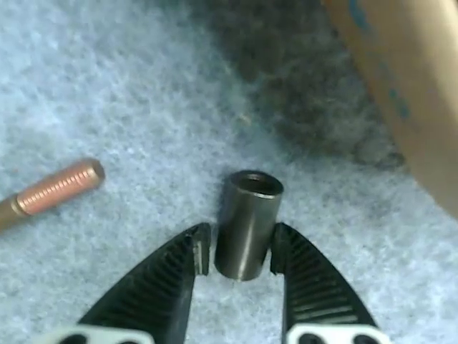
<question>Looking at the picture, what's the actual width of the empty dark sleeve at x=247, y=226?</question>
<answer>1.9 centimeters.</answer>
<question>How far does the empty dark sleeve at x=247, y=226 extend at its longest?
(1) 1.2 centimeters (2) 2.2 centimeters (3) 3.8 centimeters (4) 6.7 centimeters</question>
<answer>(3)</answer>
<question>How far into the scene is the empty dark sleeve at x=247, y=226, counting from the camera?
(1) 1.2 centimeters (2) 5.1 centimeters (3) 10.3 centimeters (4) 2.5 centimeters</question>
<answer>(3)</answer>
